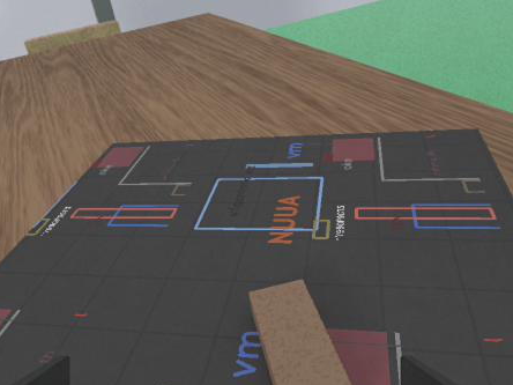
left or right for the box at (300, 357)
right
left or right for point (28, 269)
left
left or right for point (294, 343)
right
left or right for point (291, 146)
right
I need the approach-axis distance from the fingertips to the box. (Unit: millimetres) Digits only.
92
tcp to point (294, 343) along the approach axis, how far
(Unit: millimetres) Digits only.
100
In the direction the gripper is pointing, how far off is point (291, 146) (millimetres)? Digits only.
353
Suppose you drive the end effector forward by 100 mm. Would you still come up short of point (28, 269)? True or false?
true
